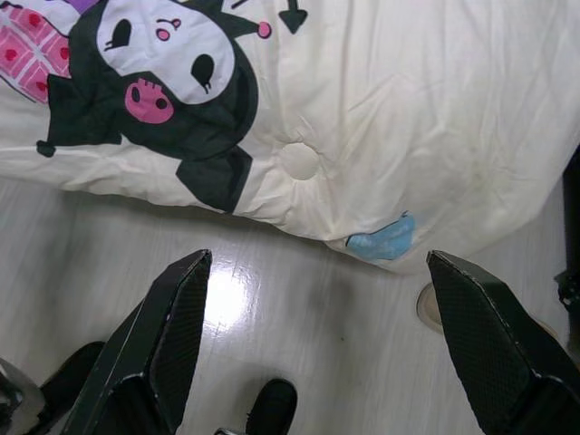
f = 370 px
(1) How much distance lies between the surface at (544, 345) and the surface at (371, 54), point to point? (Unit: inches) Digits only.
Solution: 9.0
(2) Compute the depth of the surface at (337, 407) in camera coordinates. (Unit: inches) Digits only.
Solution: 24.7
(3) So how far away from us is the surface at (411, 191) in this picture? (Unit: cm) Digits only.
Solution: 29.9
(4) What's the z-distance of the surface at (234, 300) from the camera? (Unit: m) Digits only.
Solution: 0.657
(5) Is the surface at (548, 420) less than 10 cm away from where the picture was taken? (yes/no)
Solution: yes
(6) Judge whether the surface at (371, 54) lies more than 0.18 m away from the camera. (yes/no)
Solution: yes
